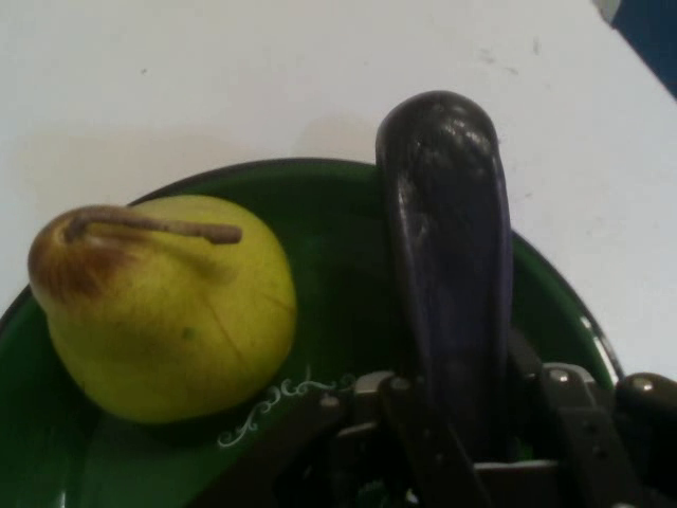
If the wrist rolled 180 degrees so the camera is upside down, would the pear show up to the right or left of the dark aubergine? right
Suppose the pear leans over sideways onto the dark aubergine. Which side of the pear should be propped, right or left, camera's view? right
